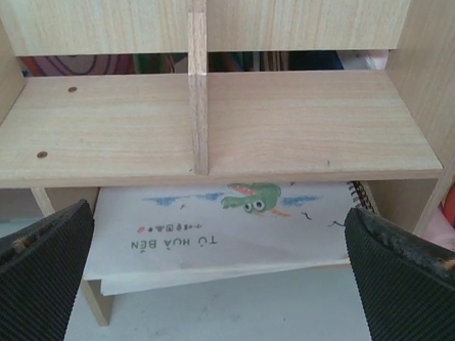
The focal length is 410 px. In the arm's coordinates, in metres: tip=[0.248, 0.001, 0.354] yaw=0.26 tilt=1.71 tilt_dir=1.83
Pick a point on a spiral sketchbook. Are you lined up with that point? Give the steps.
Spiral sketchbook: at (161, 238)
Spot straight below the gripper: (222, 339)
Gap right in the image ≈ -0.065 m
Gap up in the image ≈ 0.152 m
Image right, in the arm's axes = (cos(yaw), sin(yaw)) = (cos(0.26), sin(0.26)) = (0.966, 0.257)
Image up, in the arm's axes = (-sin(yaw), cos(yaw)) = (-0.257, 0.966)
Move = gap right × image right + gap up × image up = -0.065 × (0.966, 0.257) + 0.152 × (-0.257, 0.966) = (-0.102, 0.130) m
New position = tip + move = (0.248, 0.001) + (-0.102, 0.130) = (0.146, 0.131) m
Distance to move = √((-0.102)² + 0.130²) = 0.165 m
Lined up (within 0.02 m)? 0.165 ≥ 0.02, so no
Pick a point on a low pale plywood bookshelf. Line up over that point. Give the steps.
Low pale plywood bookshelf: at (395, 128)
Spot straight below the gripper: (222, 339)
Gap right in the image ≈ 0.145 m
Gap up in the image ≈ 0.179 m
Image right, in the arm's axes = (cos(yaw), sin(yaw)) = (cos(0.26), sin(0.26)) = (0.966, 0.257)
Image up, in the arm's axes = (-sin(yaw), cos(yaw)) = (-0.257, 0.966)
Move = gap right × image right + gap up × image up = 0.145 × (0.966, 0.257) + 0.179 × (-0.257, 0.966) = (0.094, 0.210) m
New position = tip + move = (0.248, 0.001) + (0.094, 0.210) = (0.342, 0.211) m
Distance to move = √(0.094² + 0.210²) = 0.230 m
Lined up before the move (within 0.02 m)? 0.230 ≥ 0.02, so no
